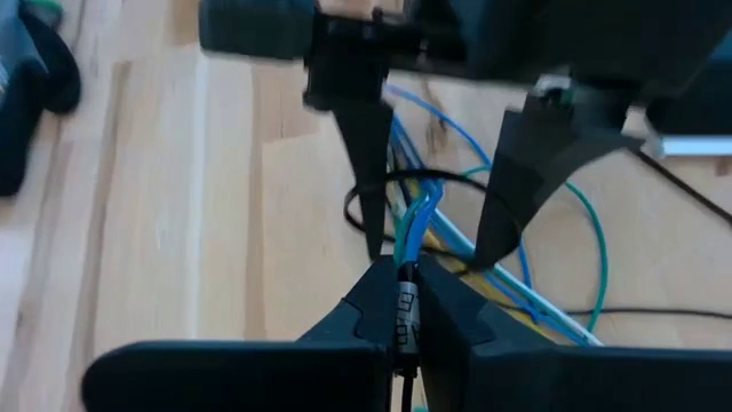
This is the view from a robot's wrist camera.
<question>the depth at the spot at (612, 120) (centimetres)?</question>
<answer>around 12.9 cm</answer>
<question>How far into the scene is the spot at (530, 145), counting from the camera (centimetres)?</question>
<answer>around 14.6 cm</answer>
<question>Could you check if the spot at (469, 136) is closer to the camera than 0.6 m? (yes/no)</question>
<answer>yes</answer>
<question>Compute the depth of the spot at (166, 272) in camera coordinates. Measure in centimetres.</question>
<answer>around 24.1 cm</answer>
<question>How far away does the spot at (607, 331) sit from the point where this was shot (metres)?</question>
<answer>around 0.190 m</answer>
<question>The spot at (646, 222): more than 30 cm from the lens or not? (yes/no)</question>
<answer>no</answer>
